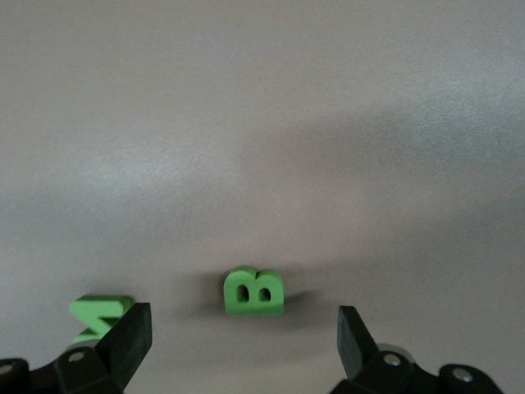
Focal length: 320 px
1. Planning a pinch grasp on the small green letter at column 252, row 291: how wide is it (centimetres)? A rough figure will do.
3cm
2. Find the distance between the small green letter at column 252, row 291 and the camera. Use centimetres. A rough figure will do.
17cm
